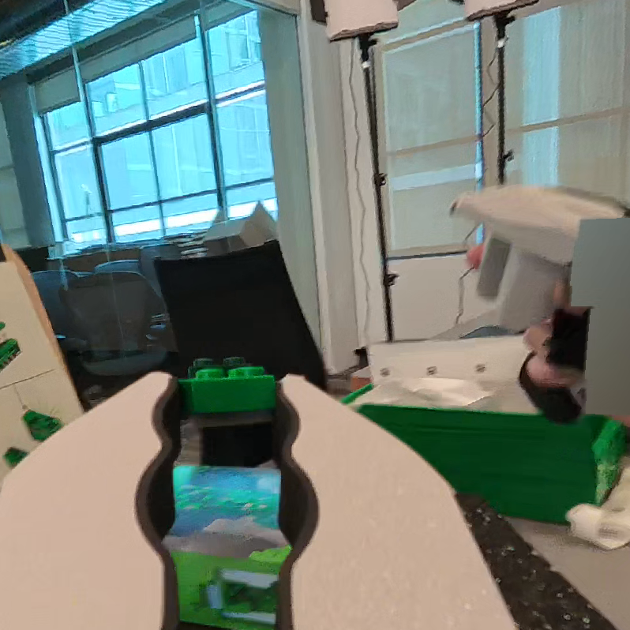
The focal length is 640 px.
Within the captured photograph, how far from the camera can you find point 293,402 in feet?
0.378

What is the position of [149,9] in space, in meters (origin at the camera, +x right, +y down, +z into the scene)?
(-1.279, -2.151, 4.996)

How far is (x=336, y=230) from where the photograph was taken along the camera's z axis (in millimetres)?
4776

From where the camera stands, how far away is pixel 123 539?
79mm

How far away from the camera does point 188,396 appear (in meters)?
0.123

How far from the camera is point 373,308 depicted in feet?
15.938

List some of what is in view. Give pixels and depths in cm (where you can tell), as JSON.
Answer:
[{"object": "table", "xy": [615, 613]}, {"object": "green tray", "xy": [492, 449], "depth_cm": 73.1}, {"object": "green brick", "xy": [225, 384], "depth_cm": 12.3}, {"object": "box", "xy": [225, 552], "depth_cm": 53.1}]

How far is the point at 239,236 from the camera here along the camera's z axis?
14.731 ft

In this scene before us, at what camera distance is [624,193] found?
4.123 metres

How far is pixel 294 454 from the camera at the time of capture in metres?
0.101
